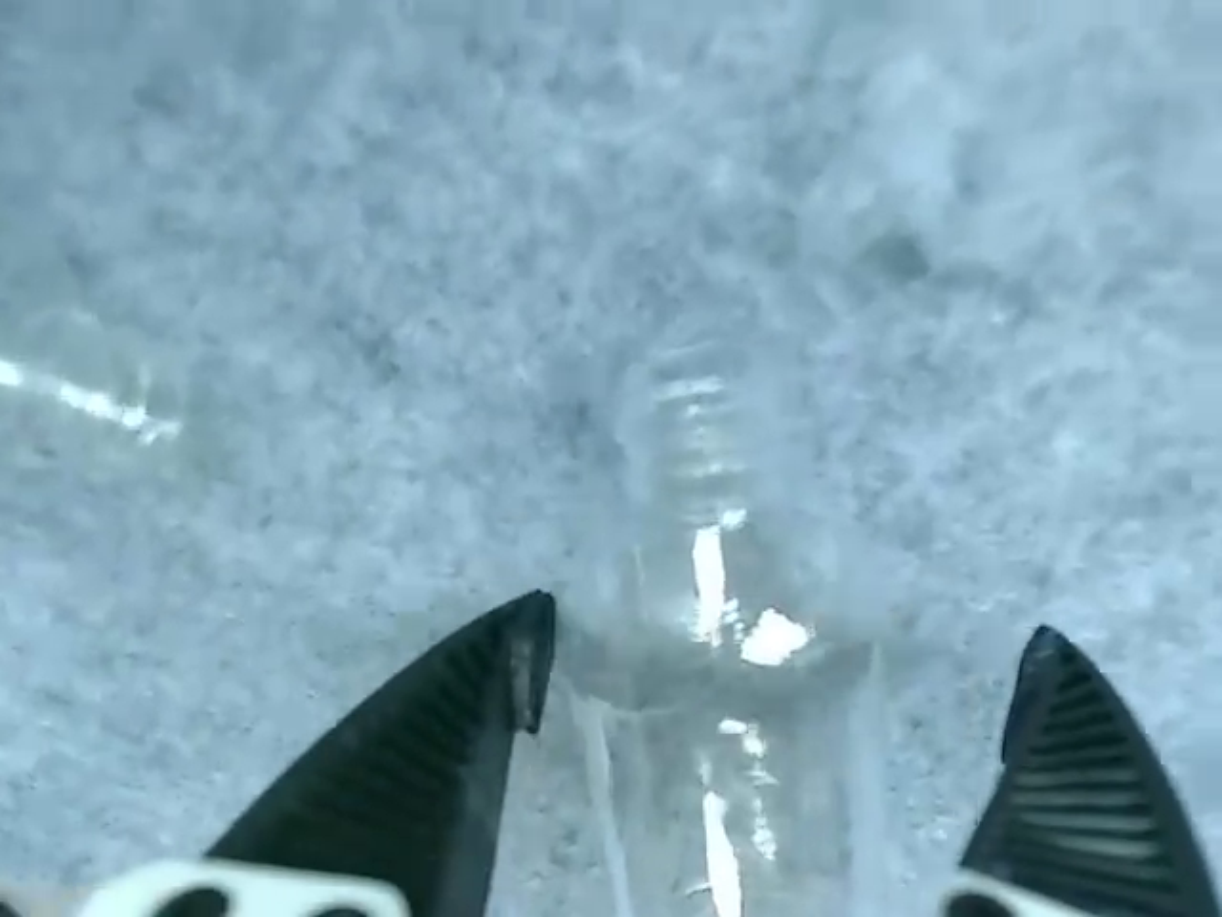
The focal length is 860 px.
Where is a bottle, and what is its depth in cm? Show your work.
Pixel: (728, 698)
Edge pixels: (575, 628), (835, 614)
Apparent size = √((835 − 575)² + (628 − 614)²) = 260 px
Real size ≈ 4.2 cm
Distance = focal length × real size / apparent size = 860 × 4.2 / 260 = 13.9 cm
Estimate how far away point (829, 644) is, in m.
0.136
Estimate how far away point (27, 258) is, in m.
0.123
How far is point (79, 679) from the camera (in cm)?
16.5
